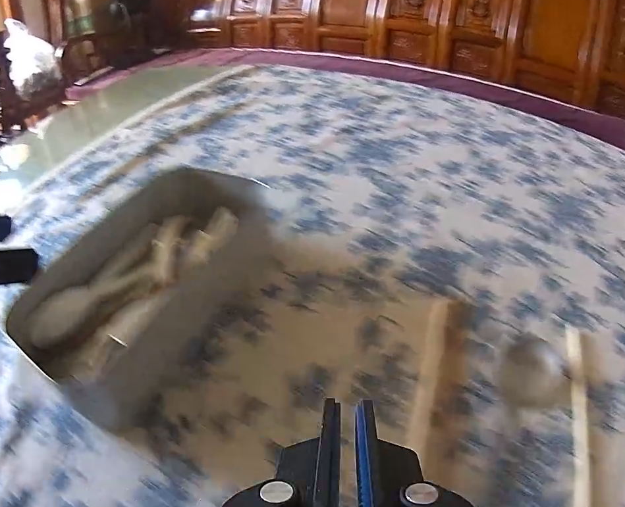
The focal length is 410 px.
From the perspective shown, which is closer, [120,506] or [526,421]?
[120,506]

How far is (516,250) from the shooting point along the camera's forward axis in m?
0.322

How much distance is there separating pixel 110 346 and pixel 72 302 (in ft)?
0.162

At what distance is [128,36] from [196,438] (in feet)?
6.507

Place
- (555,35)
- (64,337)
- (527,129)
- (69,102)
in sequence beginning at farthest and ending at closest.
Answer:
(69,102) > (555,35) > (527,129) > (64,337)

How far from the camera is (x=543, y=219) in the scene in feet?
1.169

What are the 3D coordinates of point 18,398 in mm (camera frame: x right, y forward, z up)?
(-226, 233, -97)

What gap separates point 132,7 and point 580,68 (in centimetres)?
183.8

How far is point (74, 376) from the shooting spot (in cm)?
24.6

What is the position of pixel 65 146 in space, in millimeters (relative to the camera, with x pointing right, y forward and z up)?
(-428, 596, 201)

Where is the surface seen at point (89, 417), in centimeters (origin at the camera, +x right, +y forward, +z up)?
(-14.0, 20.7, -9.4)

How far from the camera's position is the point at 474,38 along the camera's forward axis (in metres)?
1.091

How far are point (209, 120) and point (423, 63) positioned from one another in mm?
932

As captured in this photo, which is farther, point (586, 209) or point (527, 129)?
point (527, 129)

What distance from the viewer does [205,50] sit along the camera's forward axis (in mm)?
1589

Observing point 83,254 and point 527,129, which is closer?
point 83,254

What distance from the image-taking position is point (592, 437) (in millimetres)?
188

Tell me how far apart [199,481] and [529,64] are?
1322 mm

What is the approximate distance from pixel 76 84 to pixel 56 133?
3.487 ft

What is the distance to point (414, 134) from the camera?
501 mm

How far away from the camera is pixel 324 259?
32.2 cm

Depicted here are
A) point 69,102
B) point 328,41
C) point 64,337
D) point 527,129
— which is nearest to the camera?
point 64,337

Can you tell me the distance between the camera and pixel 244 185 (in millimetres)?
325
